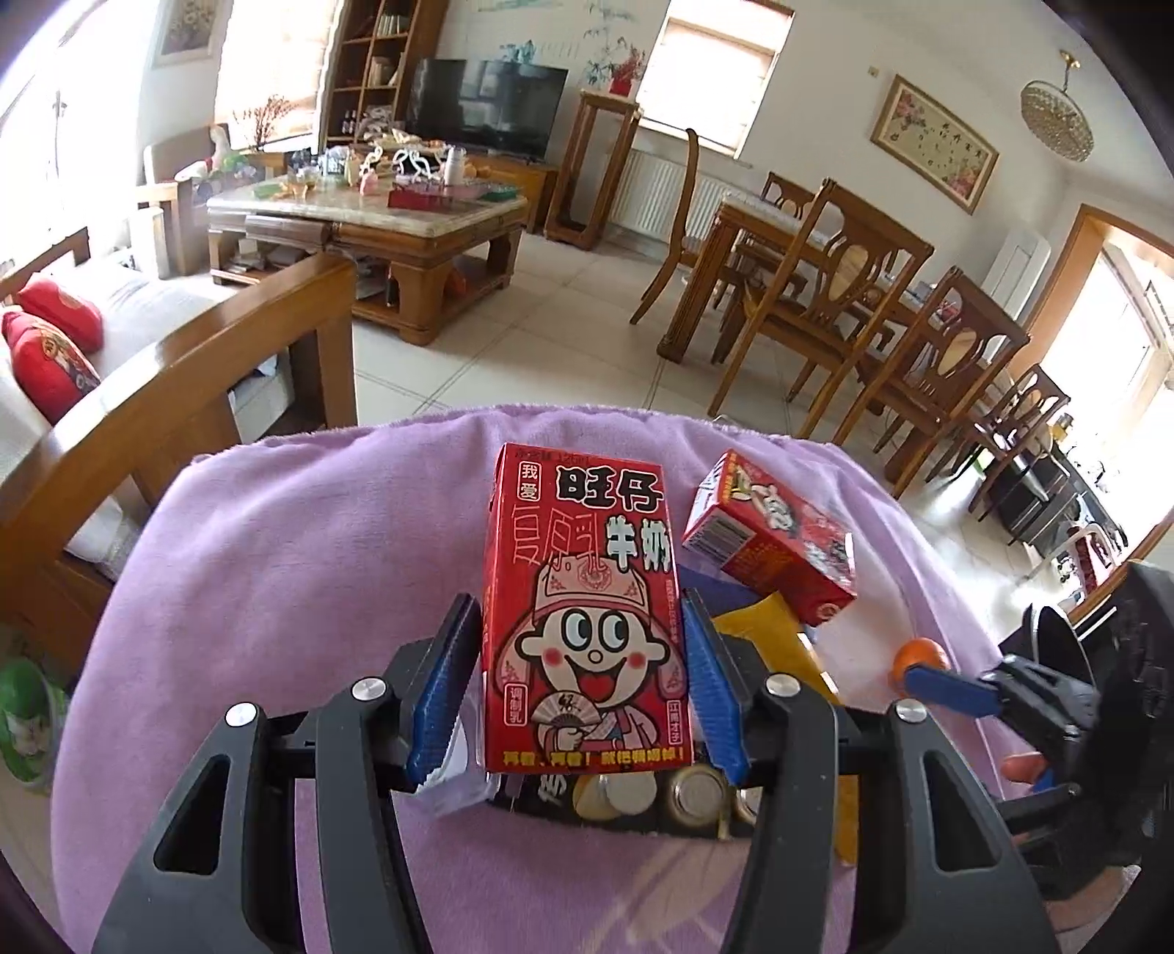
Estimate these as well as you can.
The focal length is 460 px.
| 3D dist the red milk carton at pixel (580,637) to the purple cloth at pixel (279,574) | 5.0in |
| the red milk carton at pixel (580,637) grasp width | 1.9in |
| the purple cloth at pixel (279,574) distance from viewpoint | 5.8in |
